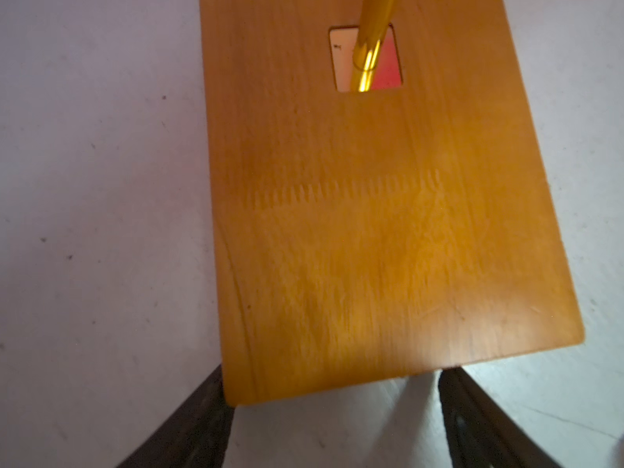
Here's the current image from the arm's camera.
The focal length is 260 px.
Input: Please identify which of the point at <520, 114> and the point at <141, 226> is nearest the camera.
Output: The point at <520, 114>
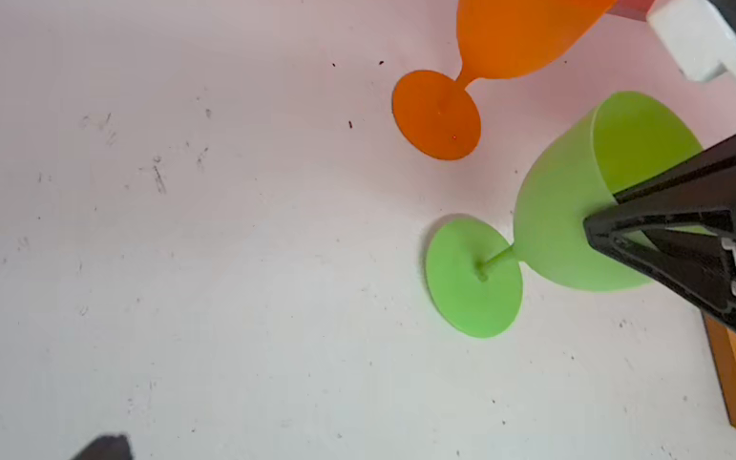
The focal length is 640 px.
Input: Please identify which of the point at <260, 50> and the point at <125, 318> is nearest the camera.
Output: The point at <125, 318>
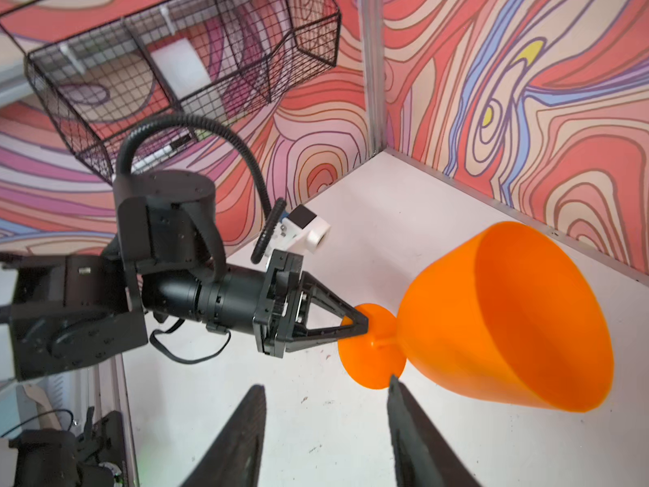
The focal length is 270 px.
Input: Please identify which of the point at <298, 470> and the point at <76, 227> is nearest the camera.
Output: The point at <298, 470>
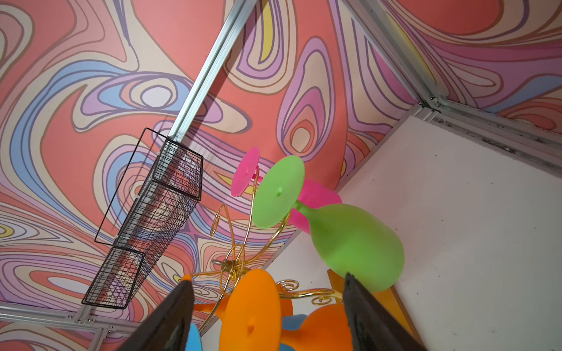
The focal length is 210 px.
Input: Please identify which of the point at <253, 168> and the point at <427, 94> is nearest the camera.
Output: The point at <253, 168>
